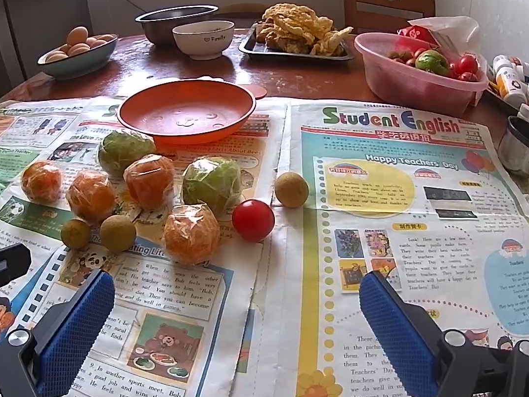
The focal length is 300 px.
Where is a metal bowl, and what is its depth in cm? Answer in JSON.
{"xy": [156, 23], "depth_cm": 53.9}
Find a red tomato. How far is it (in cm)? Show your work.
Pixel: (252, 217)
Edges: (241, 203), (266, 236)
Apparent size = √((266 - 241)² + (236 - 203)²) = 41 px
Real size ≈ 2.8 cm
Distance from the camera = focal length · real size / apparent size = 300 · 2.8 / 41 = 20.5 cm
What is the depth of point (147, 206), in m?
0.230
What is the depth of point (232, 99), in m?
0.346
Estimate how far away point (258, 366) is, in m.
0.147
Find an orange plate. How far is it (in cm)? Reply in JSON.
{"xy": [181, 112], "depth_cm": 35.4}
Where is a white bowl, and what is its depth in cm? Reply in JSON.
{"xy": [203, 40], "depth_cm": 46.8}
